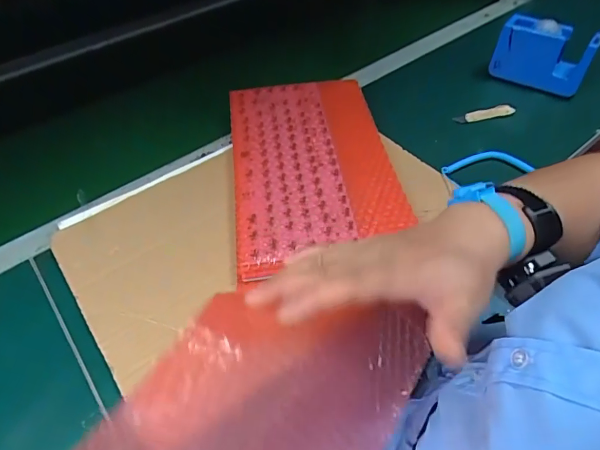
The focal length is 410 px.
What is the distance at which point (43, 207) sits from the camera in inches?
29.79

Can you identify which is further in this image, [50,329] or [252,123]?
[252,123]

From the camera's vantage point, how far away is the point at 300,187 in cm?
46.0

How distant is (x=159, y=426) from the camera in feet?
0.63

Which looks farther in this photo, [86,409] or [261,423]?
[86,409]

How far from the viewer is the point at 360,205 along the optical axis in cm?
43.7

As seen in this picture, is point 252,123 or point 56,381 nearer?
point 56,381

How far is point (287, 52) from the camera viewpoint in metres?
1.05

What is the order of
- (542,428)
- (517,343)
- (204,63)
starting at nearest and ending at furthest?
1. (542,428)
2. (517,343)
3. (204,63)

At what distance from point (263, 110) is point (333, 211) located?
0.704ft

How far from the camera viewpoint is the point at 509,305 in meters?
0.32

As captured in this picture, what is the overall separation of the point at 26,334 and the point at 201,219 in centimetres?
20.1

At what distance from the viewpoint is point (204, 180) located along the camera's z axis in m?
0.52

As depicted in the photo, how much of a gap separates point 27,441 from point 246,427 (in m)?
0.24

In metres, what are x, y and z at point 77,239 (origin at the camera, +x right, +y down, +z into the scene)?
(-0.246, 0.016, 0.461)

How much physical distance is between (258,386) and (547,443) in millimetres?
146

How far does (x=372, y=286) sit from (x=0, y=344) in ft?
1.20

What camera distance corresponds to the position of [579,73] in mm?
573

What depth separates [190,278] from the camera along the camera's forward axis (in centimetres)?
42.2

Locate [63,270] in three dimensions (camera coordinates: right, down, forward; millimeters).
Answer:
(-246, 48, 434)

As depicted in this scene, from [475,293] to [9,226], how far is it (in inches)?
31.54

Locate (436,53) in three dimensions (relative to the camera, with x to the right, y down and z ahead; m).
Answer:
(0.248, -0.312, 0.741)

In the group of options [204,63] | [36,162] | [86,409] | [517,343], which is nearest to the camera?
[517,343]
